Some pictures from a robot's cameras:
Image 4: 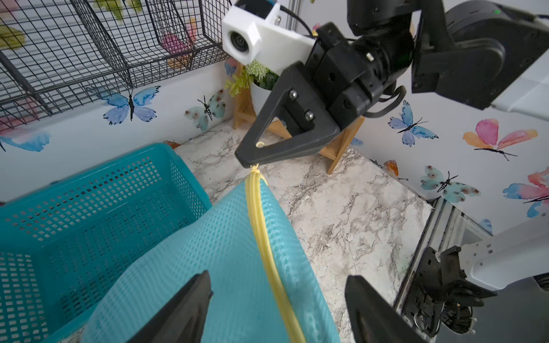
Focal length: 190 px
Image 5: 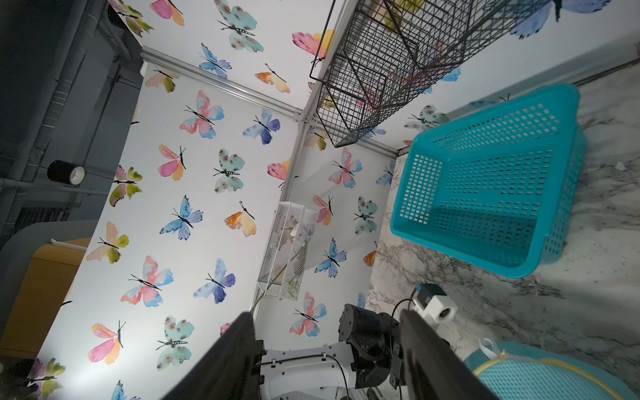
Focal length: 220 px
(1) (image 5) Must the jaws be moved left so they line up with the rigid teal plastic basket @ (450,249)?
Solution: No.
